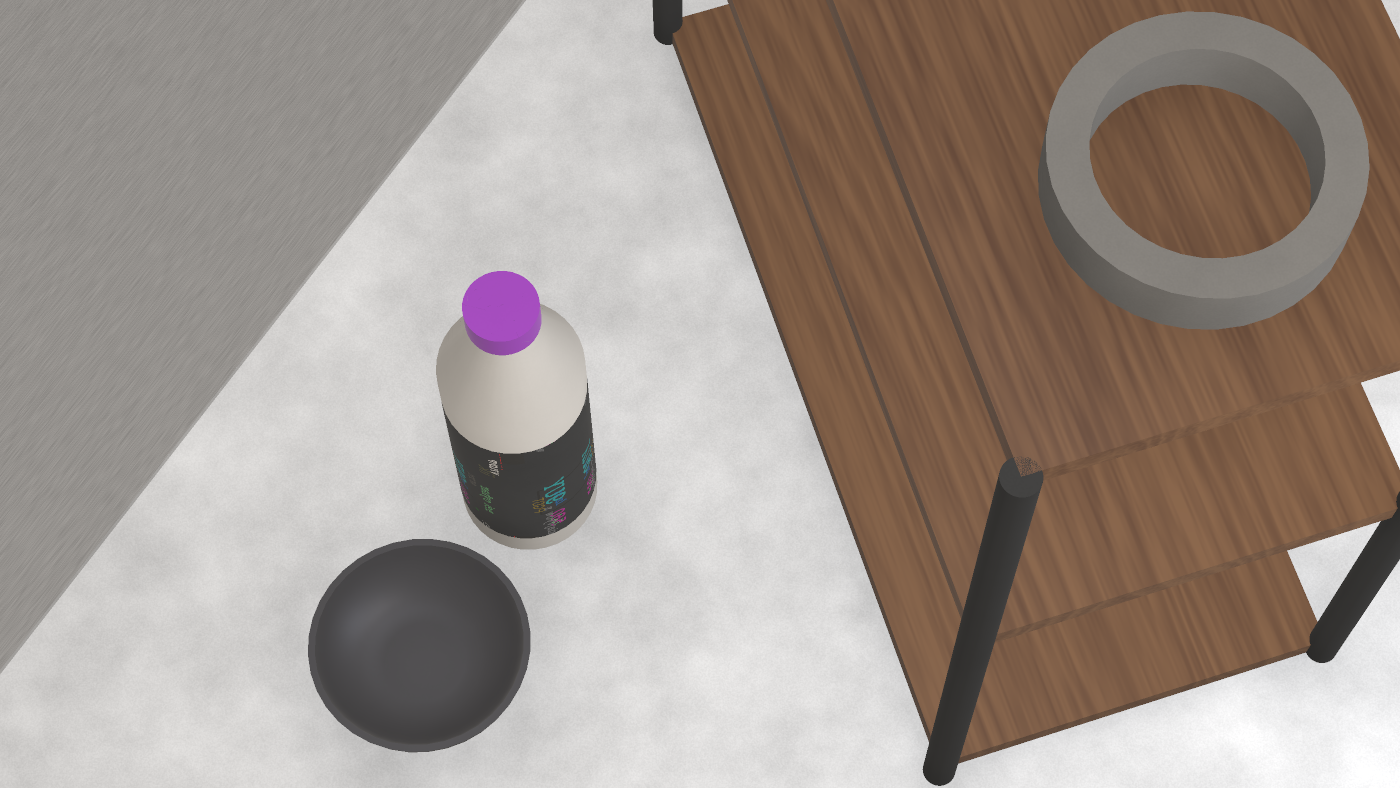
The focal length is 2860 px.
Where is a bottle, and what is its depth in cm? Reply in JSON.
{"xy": [518, 414], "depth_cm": 113.3}
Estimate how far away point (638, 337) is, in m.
1.305
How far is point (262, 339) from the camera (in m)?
1.305
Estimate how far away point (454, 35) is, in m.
2.138
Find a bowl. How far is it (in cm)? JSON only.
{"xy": [419, 645], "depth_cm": 124.4}
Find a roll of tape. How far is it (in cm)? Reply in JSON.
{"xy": [1243, 72], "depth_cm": 94.4}
